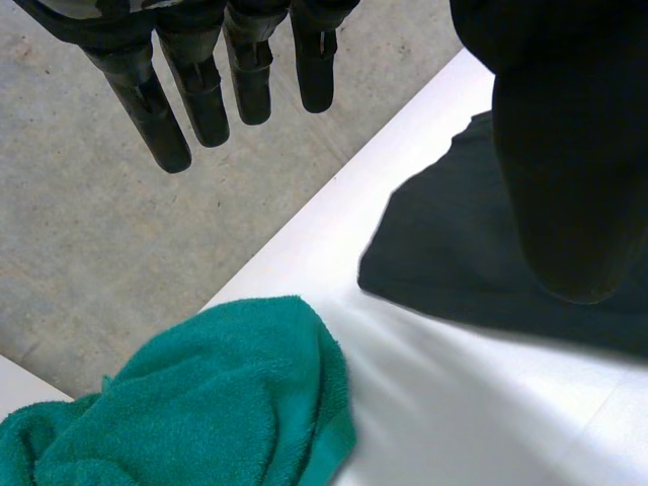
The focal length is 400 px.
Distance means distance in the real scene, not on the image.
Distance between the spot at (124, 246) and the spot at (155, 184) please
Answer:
0.103 metres
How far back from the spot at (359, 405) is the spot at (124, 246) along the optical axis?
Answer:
0.326 metres
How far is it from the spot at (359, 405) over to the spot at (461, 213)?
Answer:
0.169 metres
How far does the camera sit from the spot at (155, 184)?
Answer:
0.587 metres
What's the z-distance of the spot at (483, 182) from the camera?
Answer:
0.321 metres
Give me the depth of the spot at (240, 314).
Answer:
0.338 metres
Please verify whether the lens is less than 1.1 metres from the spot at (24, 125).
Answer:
yes
